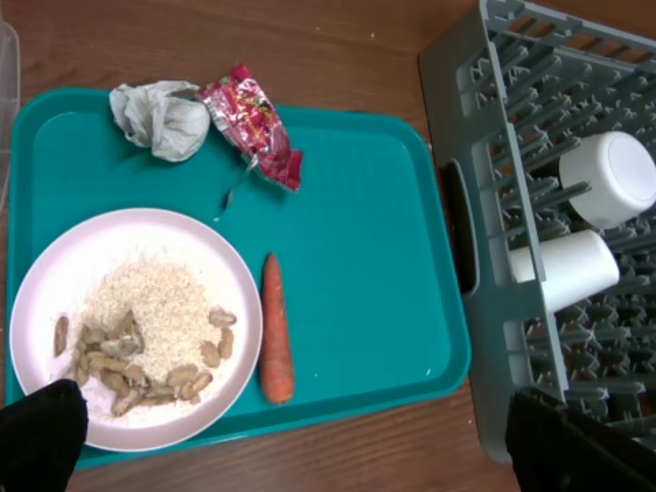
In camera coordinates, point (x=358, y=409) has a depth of 40.3cm.
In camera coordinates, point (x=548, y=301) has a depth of 43.3cm.
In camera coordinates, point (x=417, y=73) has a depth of 57.1cm.
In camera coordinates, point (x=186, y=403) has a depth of 34.6cm.
